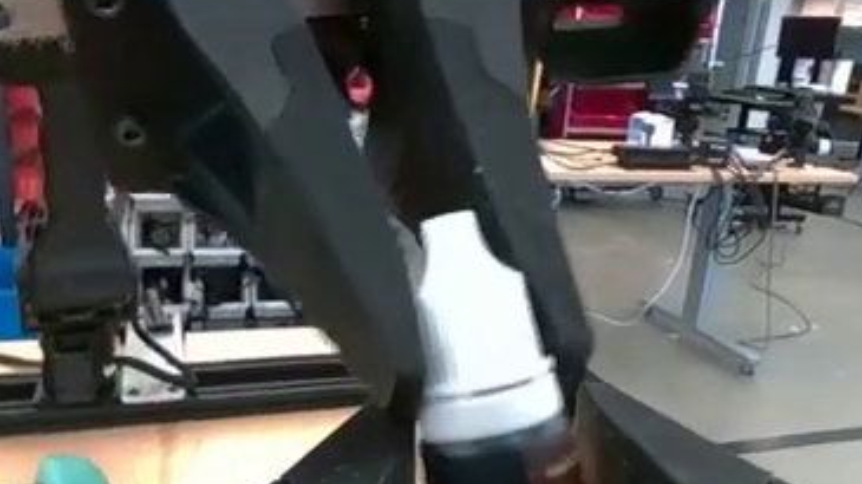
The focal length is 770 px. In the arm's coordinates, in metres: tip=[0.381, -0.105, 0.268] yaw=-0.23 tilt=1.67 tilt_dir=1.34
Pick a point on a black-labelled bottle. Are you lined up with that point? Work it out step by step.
Black-labelled bottle: at (497, 430)
Going straight down, the gripper lands at: (492, 411)
Gap right in the picture ≈ -0.002 m
Gap up in the picture ≈ -0.021 m
Picture right, in the arm's axes = (cos(yaw), sin(yaw)) = (cos(-0.23), sin(-0.23)) = (0.974, -0.228)
Picture up, in the arm's axes = (-sin(yaw), cos(yaw)) = (0.228, 0.974)
Move = gap right * picture right + gap up * picture up = -0.002 * (0.974, -0.228) + (-0.021) * (0.228, 0.974) = (-0.007, -0.020) m
Target = tip + move = (0.381, -0.105) + (-0.007, -0.020) = (0.374, -0.125) m
Length of the move = sqrt((-0.007)^2 + (-0.020)^2) = 0.021 m
Lined up (within 0.02 m)? 0.021 >= 0.02, so no
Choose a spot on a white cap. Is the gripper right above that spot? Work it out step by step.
White cap: at (492, 383)
Going straight down, the gripper lands at: (492, 411)
Gap right in the picture ≈ -0.003 m
Gap up in the picture ≈ -0.019 m, ignoring height (the point only appears above the landing spot because of the viewpoint)
Picture right, in the arm's axes = (cos(yaw), sin(yaw)) = (cos(-0.23), sin(-0.23)) = (0.974, -0.228)
Picture up, in the arm's axes = (-sin(yaw), cos(yaw)) = (0.228, 0.974)
Move = gap right * picture right + gap up * picture up = -0.003 * (0.974, -0.228) + (-0.019) * (0.228, 0.974) = (-0.007, -0.018) m
Target = tip + move = (0.381, -0.105) + (-0.007, -0.018) = (0.374, -0.123) m
Length of the move = sqrt((-0.007)^2 + (-0.018)^2) = 0.019 m
Lined up (within 0.02 m)? 0.019 < 0.02, so yes
